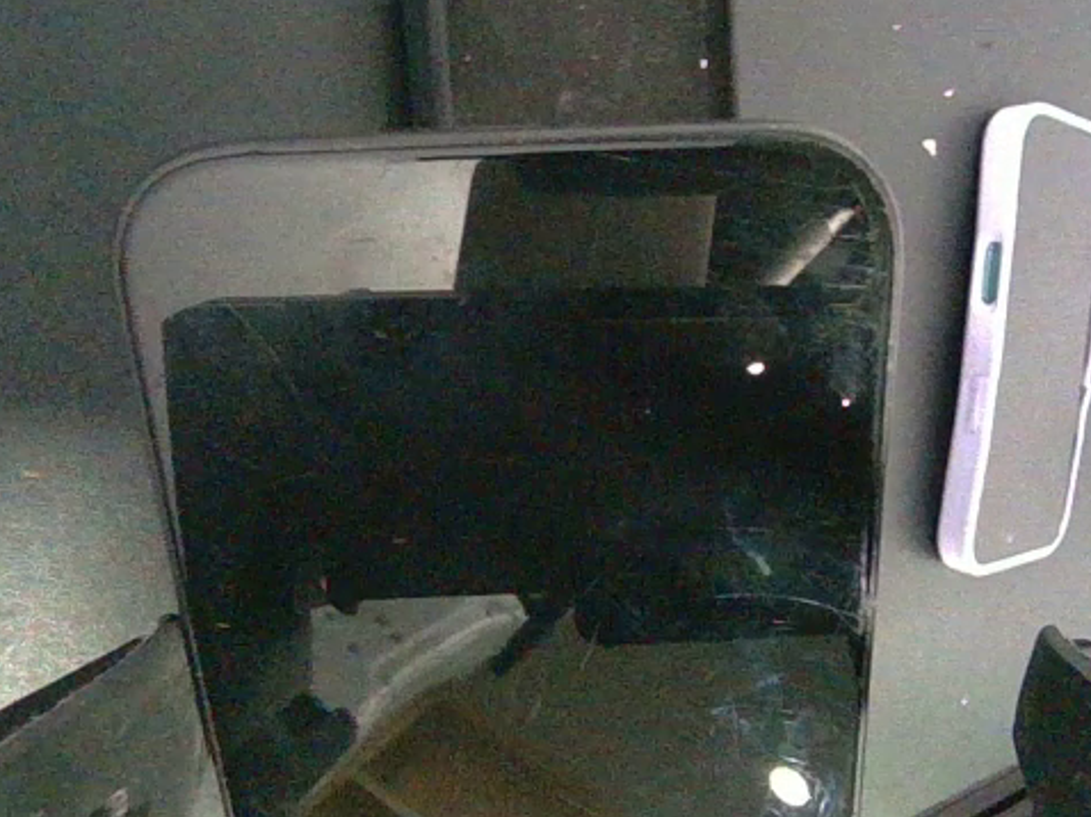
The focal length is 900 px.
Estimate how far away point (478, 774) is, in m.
0.097
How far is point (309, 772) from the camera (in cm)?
9.5
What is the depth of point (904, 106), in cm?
25.2
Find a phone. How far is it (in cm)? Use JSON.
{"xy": [1048, 163], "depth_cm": 28.4}
